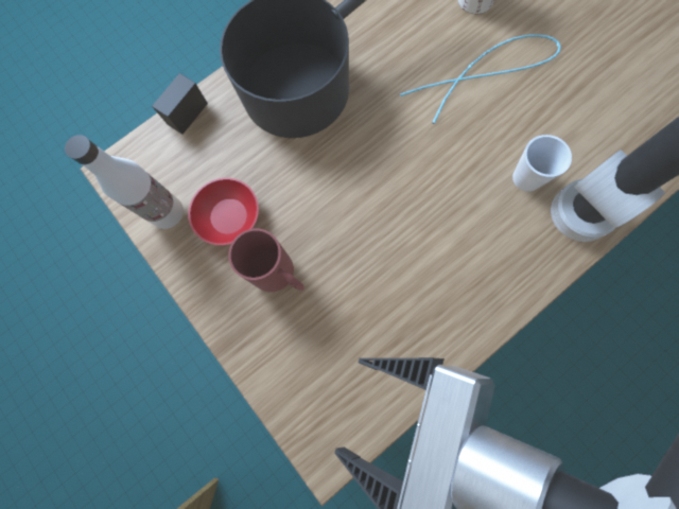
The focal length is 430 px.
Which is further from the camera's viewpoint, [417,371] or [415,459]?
[417,371]

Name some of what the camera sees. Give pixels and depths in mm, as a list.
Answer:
- bottle (127, 183): 568 mm
- bowl (223, 210): 712 mm
- box (180, 104): 707 mm

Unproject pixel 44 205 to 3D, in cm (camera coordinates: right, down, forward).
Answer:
(-112.4, -18.8, 161.7)

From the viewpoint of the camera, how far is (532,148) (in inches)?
25.75

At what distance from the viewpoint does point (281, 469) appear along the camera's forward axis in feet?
4.44

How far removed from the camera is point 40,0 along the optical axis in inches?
72.74

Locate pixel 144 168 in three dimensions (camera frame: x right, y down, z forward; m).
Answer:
(-0.340, -0.151, 0.743)

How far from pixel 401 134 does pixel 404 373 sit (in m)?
0.45

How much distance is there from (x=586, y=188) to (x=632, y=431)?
1140mm

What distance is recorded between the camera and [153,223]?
26.99 inches

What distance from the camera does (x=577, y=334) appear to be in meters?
1.40

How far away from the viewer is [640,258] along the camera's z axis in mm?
1447

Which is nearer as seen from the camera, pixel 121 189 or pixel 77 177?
pixel 121 189

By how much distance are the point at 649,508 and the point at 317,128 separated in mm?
637

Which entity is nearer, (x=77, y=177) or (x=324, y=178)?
(x=324, y=178)

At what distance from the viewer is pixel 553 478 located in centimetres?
32.4

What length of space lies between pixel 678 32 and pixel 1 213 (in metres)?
2.09

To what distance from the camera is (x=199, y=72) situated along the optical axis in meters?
1.72
